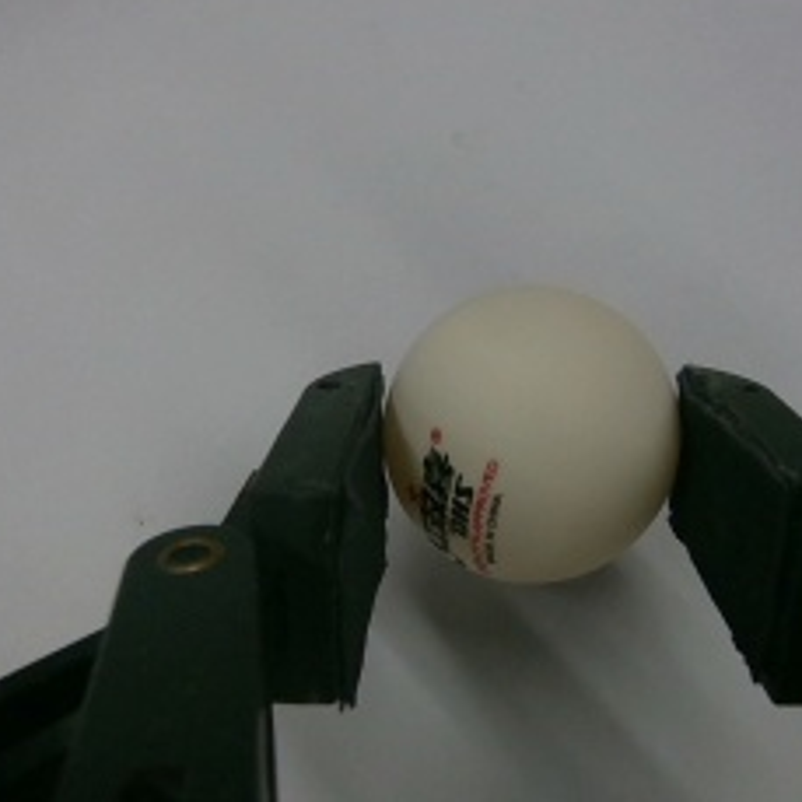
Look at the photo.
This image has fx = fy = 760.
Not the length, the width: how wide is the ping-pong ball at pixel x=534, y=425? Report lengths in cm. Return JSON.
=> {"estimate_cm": 3.4}
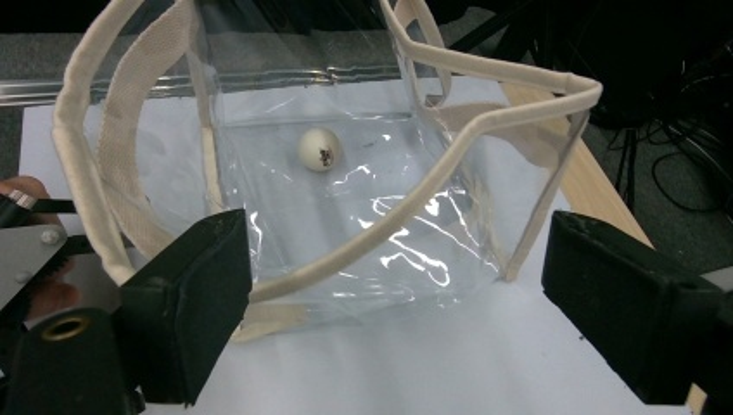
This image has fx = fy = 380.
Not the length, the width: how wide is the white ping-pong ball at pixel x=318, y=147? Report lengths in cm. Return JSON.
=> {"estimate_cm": 4.1}
